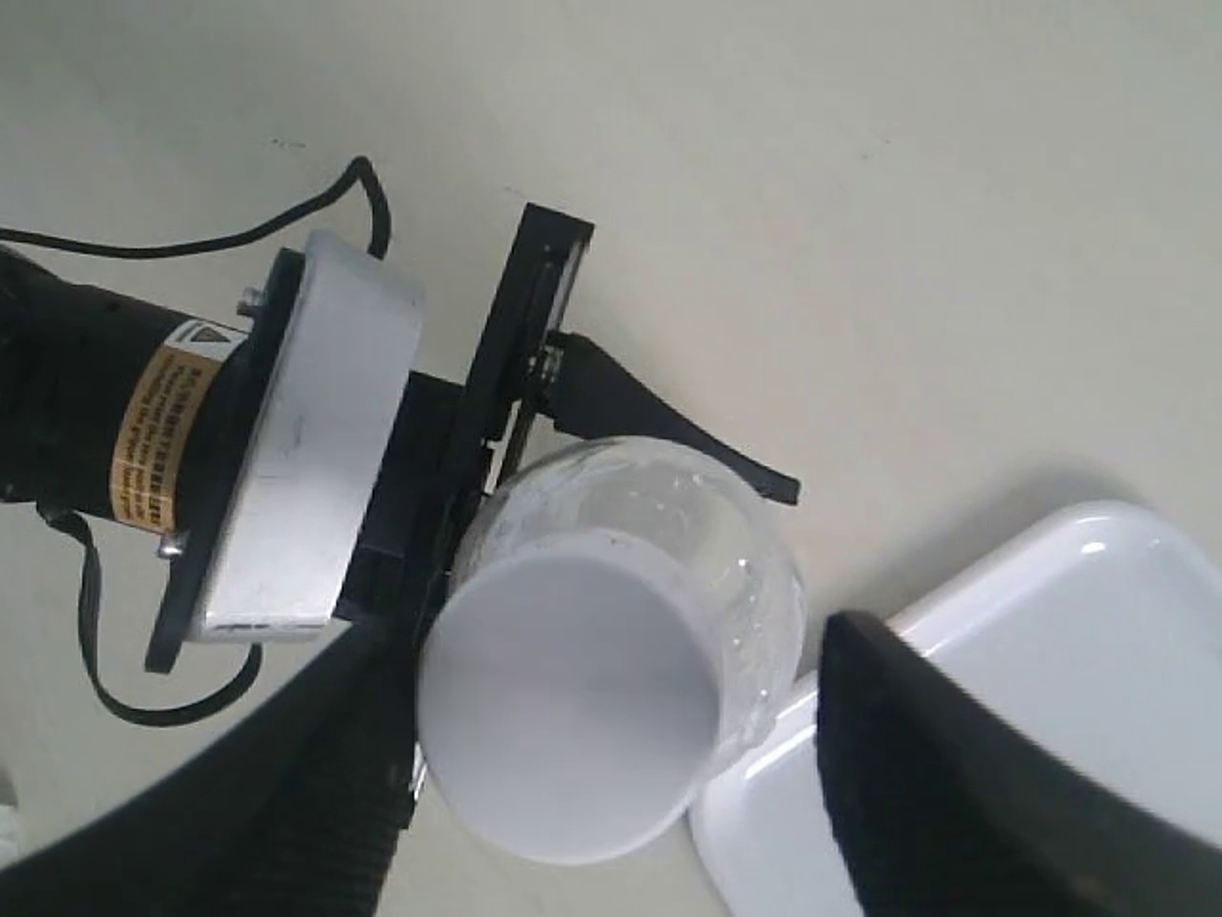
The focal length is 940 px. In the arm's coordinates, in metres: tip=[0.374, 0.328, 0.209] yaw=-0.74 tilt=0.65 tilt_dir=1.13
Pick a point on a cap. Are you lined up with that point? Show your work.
Cap: at (569, 705)
Spot straight below the gripper: (621, 684)
Error right in the image ≈ -0.001 m
Error up in the image ≈ -0.001 m
Image right, in the arm's axes = (cos(yaw), sin(yaw)) = (cos(-0.74), sin(-0.74)) = (0.738, -0.674)
Image up, in the arm's axes = (-sin(yaw), cos(yaw)) = (0.674, 0.738)
Move = error right · image right + error up · image up = -0.001 · (0.738, -0.674) + (-0.001) · (0.674, 0.738) = (-0.001, 0.000) m
New position = tip + move = (0.374, 0.328) + (-0.001, 0.000) = (0.373, 0.328) m
Length of the move = √((-0.001)² + 0.000²) = 0.001 m
Lined up (within 0.02 m)? 0.001 < 0.02, so yes
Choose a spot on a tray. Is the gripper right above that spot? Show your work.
Tray: at (1070, 652)
Spot straight below the gripper: (621, 684)
Error right in the image ≈ 0.112 m
Error up in the image ≈ 0.011 m
Image right, in the arm's axes = (cos(yaw), sin(yaw)) = (cos(-0.74), sin(-0.74)) = (0.738, -0.674)
Image up, in the arm's axes = (-sin(yaw), cos(yaw)) = (0.674, 0.738)
Move = error right · image right + error up · image up = 0.112 · (0.738, -0.674) + 0.011 · (0.674, 0.738) = (0.090, -0.067) m
New position = tip + move = (0.374, 0.328) + (0.090, -0.067) = (0.464, 0.261) m
Length of the move = √(0.090² + (-0.067)²) = 0.112 m
Lined up (within 0.02 m)? 0.112 ≥ 0.02, so no
